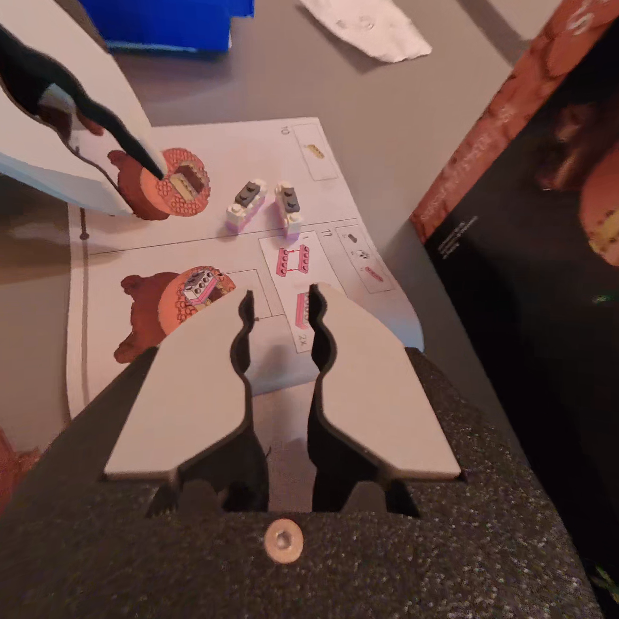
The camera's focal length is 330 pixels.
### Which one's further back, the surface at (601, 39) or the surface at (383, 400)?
The surface at (601, 39).

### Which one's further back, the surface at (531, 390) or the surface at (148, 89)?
The surface at (148, 89).

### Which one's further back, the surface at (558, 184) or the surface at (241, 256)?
The surface at (241, 256).

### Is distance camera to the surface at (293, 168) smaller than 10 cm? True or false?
False.

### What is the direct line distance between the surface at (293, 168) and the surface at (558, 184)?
~15.2 cm.

